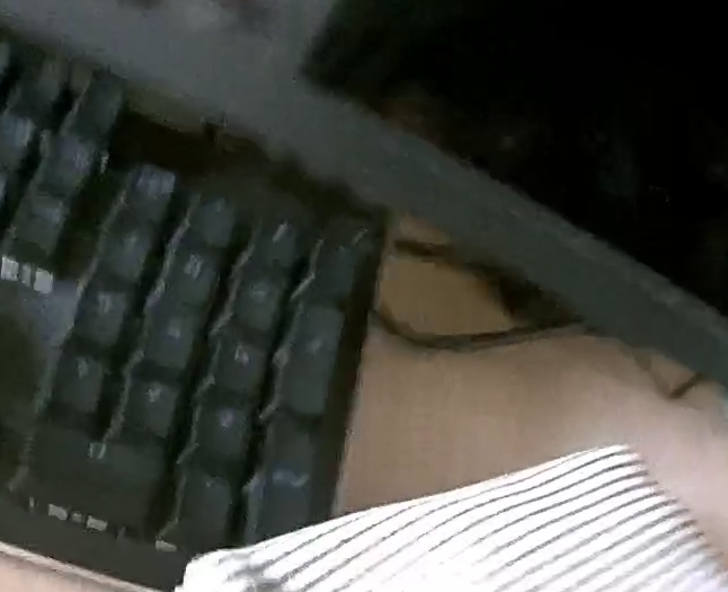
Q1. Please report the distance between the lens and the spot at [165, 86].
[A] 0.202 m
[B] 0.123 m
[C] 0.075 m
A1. [A] 0.202 m

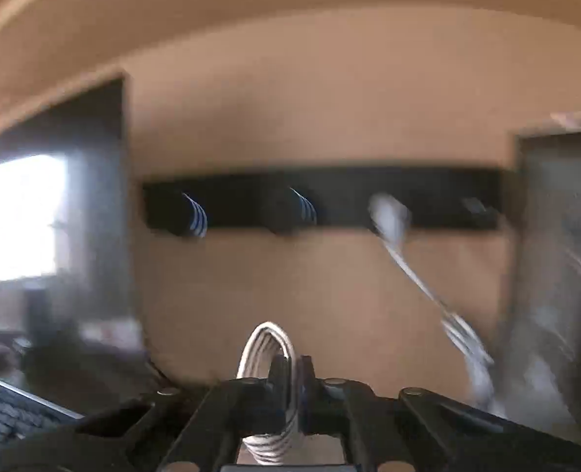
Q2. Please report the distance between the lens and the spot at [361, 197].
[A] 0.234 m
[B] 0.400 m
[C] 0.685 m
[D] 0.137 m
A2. [B] 0.400 m

